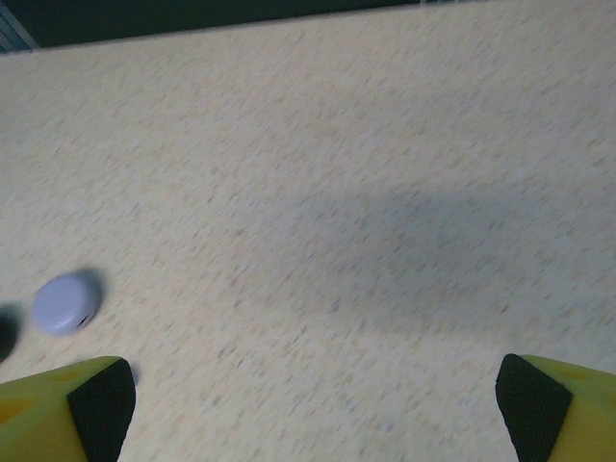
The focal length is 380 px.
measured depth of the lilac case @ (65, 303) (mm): 284
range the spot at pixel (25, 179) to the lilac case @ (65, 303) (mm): 185
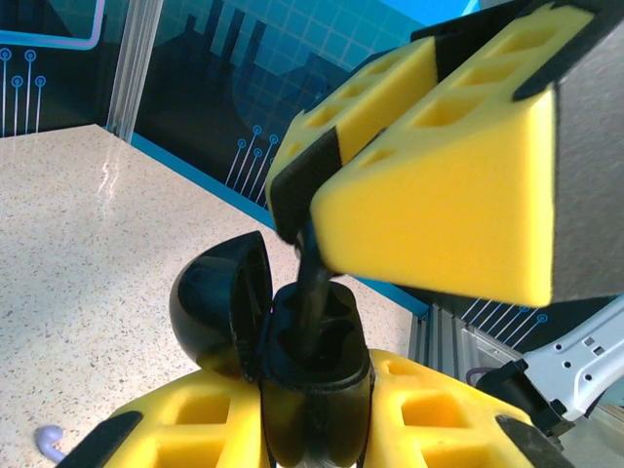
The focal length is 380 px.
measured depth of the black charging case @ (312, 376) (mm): 63
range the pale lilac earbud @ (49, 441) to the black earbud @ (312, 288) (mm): 336
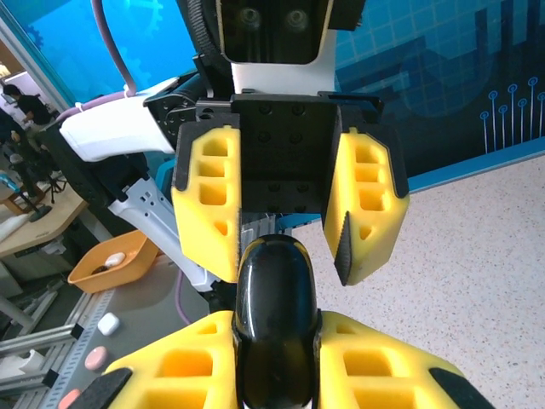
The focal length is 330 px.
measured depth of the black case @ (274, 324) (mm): 73
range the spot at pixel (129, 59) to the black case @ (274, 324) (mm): 733
